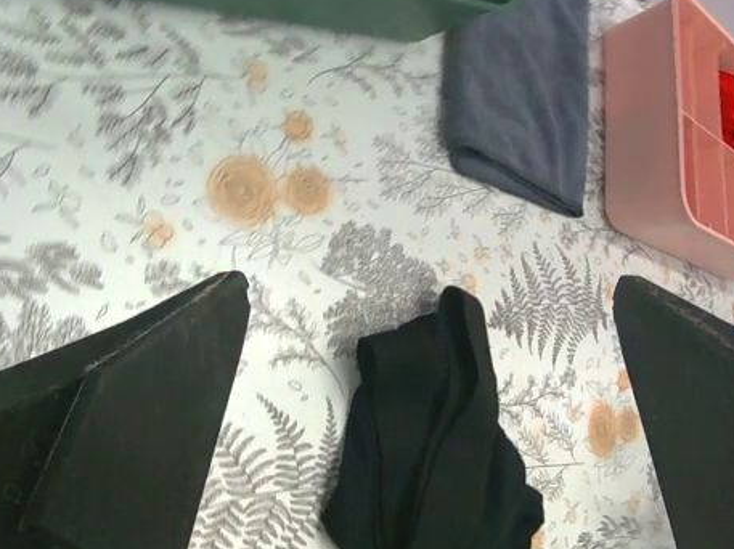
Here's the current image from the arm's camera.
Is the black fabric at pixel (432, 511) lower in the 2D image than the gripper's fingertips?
yes
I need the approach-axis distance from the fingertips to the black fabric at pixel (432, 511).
1.6 centimetres
